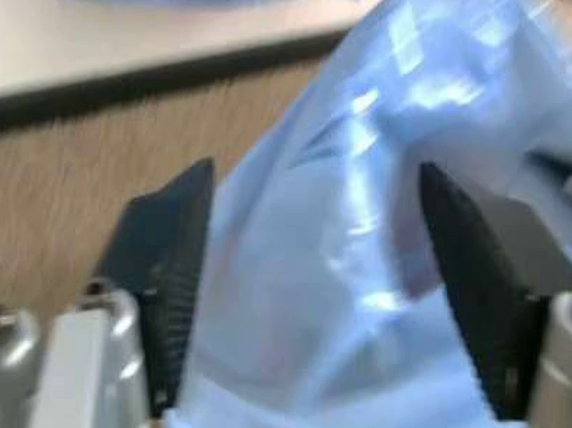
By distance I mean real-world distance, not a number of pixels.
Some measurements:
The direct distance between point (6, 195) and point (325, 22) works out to 0.45 metres.
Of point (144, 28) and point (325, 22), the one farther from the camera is point (325, 22).
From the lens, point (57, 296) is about 0.50 metres away.
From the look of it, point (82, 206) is 0.54 metres from the camera.
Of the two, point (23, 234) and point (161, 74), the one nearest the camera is point (23, 234).
